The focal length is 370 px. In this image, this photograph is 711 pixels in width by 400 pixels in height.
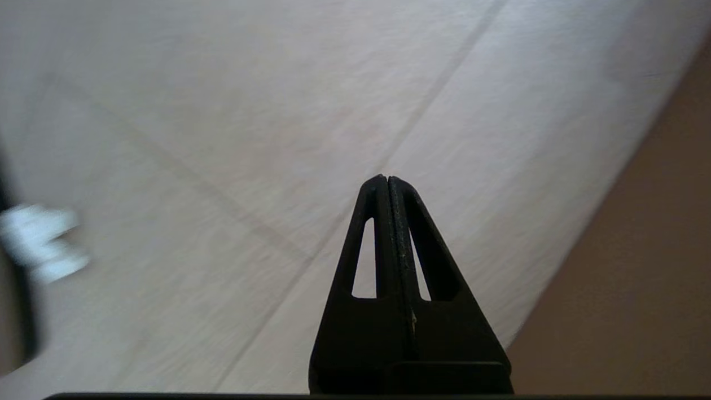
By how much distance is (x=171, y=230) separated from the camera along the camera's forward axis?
0.762 ft

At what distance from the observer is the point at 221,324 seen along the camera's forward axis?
0.243 m

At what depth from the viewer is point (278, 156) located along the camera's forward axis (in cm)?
22.0

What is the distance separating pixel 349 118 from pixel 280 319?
0.137 metres

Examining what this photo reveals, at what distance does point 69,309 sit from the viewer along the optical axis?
0.818ft

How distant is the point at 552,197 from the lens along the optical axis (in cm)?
22.1

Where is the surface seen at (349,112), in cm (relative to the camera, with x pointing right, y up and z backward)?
(-0.4, 5.1, -21.3)

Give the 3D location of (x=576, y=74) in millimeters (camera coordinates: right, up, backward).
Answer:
(125, 71, -206)

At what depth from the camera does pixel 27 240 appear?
250 mm

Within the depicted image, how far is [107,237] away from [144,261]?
0.029 metres

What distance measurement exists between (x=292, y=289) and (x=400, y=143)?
11.5cm

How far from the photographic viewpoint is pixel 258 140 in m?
0.219

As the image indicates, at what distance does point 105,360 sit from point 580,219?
32.7 cm

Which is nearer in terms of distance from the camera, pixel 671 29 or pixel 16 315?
pixel 671 29

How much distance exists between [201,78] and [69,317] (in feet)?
0.625

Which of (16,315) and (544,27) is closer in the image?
(544,27)

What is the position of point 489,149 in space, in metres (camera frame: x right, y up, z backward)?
(0.079, 0.030, -0.217)

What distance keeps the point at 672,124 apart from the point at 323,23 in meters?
0.204

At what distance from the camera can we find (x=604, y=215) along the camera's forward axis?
211 mm

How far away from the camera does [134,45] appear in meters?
0.215
